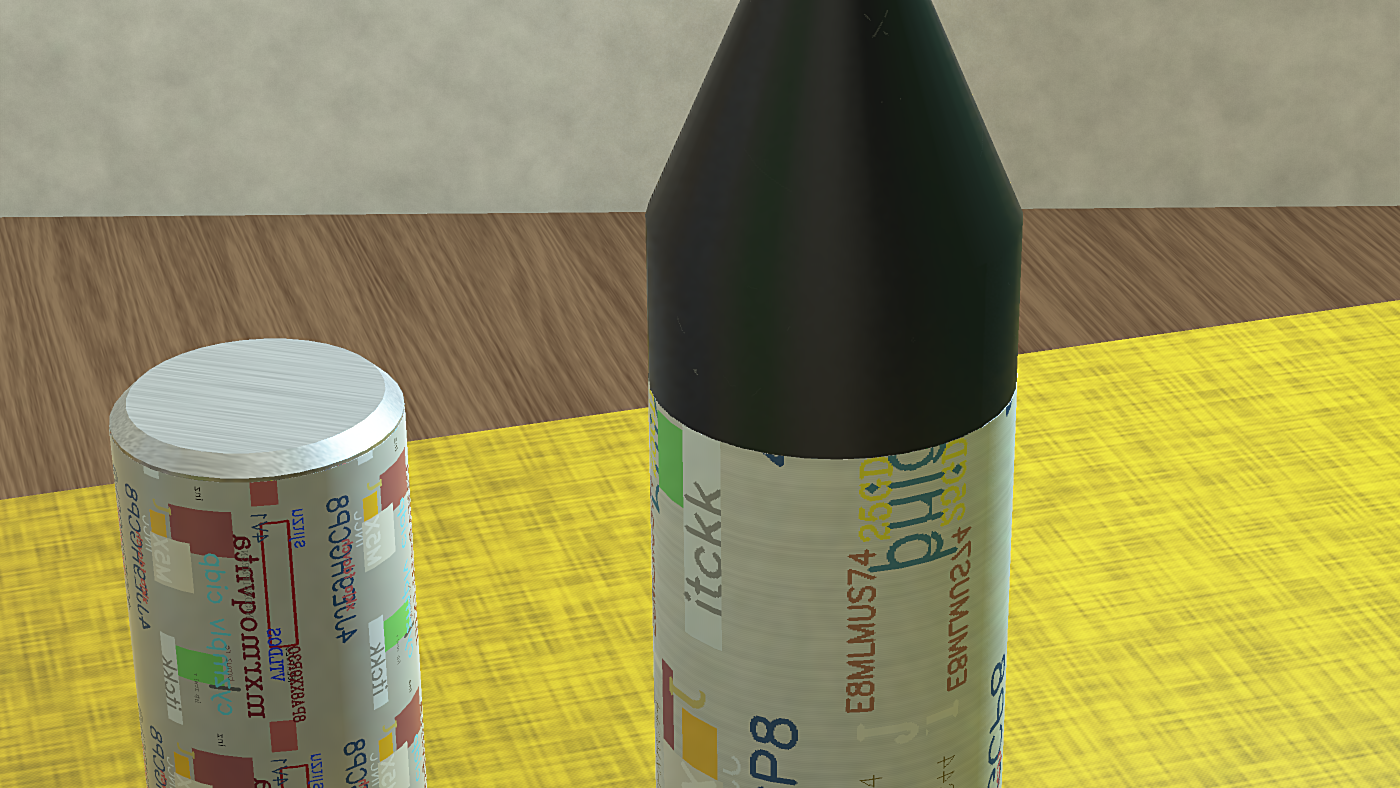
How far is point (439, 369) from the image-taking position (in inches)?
109.72

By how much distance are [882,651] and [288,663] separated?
14.4cm

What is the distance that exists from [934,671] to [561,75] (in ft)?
7.95

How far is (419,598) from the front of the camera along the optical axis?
86.9 cm

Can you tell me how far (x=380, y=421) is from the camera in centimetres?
70.0

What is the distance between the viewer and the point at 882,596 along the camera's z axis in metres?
0.63

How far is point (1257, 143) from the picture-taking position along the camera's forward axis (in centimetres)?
306.5

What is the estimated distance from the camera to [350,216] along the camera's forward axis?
3.10m

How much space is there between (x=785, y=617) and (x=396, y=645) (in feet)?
0.40

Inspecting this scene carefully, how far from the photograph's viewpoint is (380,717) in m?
0.72

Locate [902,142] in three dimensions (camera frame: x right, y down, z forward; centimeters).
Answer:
(3.9, -4.8, 60.2)

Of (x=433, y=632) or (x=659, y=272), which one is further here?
(x=433, y=632)

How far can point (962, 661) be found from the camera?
65.0 centimetres

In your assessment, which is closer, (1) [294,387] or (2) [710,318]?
(2) [710,318]

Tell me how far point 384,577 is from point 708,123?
15.3 centimetres

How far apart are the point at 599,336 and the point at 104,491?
1921mm

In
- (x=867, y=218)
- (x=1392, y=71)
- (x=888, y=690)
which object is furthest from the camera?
(x=1392, y=71)

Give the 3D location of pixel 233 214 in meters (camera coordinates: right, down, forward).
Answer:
(-0.458, -0.176, 3.101)

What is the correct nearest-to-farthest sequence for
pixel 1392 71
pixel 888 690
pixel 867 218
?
pixel 867 218, pixel 888 690, pixel 1392 71

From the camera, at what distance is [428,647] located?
2.775 feet

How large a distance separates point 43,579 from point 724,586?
1.007 ft

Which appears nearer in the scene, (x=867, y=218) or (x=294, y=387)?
(x=867, y=218)

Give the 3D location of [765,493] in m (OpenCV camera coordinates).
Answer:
(0.013, 0.020, 0.624)
